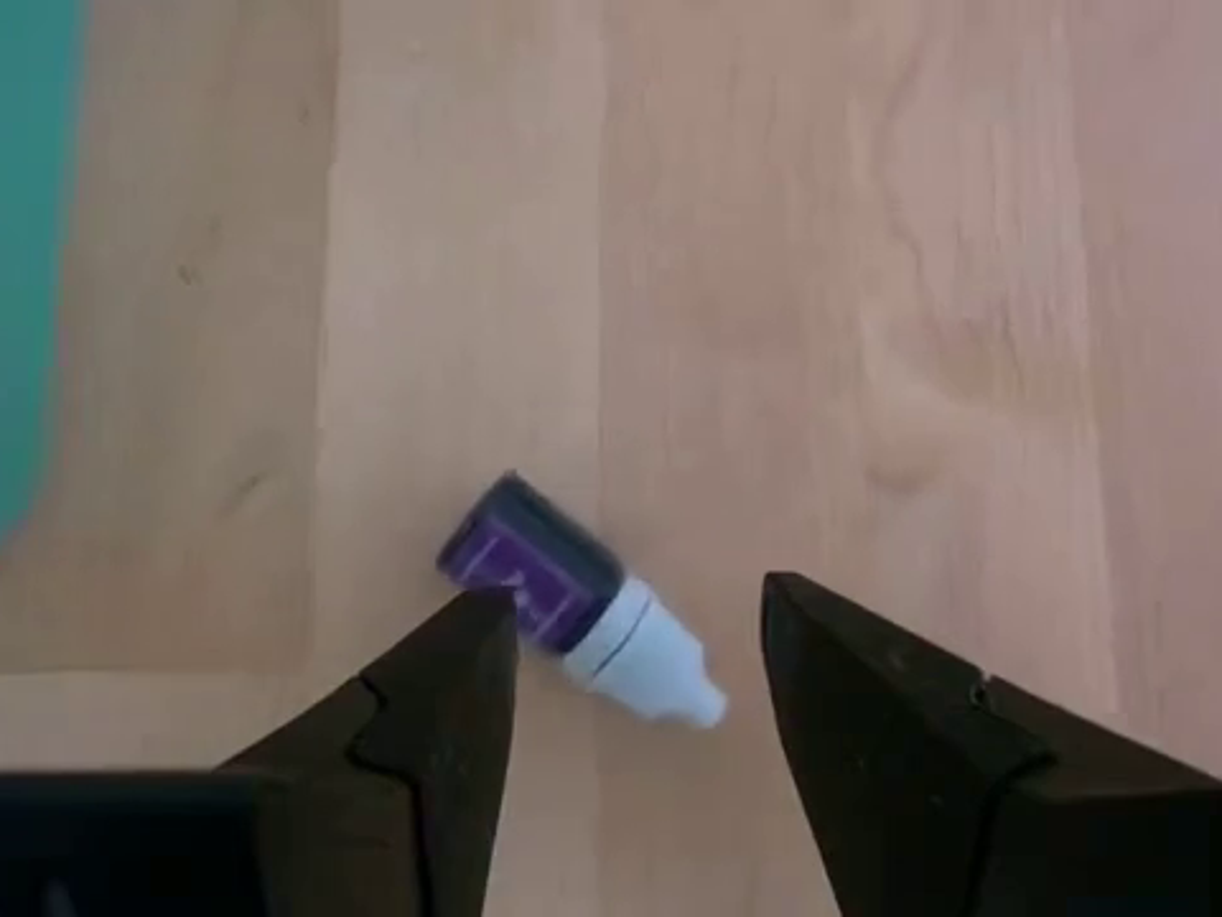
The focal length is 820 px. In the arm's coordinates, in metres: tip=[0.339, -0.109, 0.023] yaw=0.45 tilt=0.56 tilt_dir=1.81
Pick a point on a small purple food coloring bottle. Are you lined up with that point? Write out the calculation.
Small purple food coloring bottle: pixel (563, 592)
Going straight down, the gripper lands at: (620, 601)
Gap right in the picture ~ -0.009 m
Gap up in the picture ~ 0.001 m
Picture right, in the arm's axes = (cos(yaw), sin(yaw)) = (cos(0.45), sin(0.45)) = (0.900, 0.435)
Picture up, in the arm's axes = (-sin(yaw), cos(yaw)) = (-0.435, 0.900)
Move = gap right * picture right + gap up * picture up = -0.009 * (0.900, 0.435) + 0.001 * (-0.435, 0.900) = (-0.009, -0.003) m
Target = tip + move = (0.339, -0.109) + (-0.009, -0.003) = (0.330, -0.112) m
Distance to move = sqrt((-0.009)**2 + (-0.003)**2) = 0.009 m
Lined up (within 0.02 m)? 0.009 < 0.02, so yes
